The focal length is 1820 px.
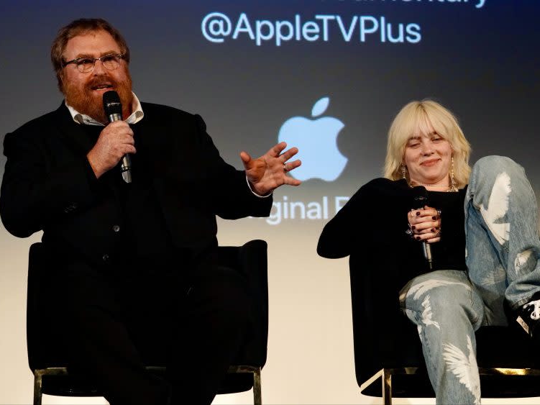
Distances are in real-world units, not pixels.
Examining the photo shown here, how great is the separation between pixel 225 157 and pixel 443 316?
116 inches

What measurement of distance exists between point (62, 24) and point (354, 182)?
1.42 meters

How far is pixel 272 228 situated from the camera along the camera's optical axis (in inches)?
304

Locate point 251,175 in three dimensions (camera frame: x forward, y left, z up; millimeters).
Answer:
(5231, 54, 79)

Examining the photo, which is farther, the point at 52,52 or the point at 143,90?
the point at 143,90

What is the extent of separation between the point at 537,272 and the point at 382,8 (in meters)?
3.51

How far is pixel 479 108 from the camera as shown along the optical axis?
801 centimetres

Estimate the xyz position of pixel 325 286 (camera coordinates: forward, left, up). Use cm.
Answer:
(761, -23, -35)

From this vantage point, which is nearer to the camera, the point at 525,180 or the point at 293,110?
the point at 525,180

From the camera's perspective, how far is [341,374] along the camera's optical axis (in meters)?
7.39

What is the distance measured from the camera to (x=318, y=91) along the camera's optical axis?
788cm

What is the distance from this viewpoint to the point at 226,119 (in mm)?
7806

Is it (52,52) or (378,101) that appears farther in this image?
(378,101)

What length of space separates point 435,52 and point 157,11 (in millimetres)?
1245

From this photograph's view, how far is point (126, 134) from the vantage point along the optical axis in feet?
16.4

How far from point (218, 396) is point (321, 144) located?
1.25 metres

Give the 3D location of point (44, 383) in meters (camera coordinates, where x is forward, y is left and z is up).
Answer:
(5.36, 0.66, -0.53)

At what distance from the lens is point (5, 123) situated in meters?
7.66

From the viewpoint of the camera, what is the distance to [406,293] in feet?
17.1

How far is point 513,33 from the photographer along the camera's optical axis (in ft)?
26.8

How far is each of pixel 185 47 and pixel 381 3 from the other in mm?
913
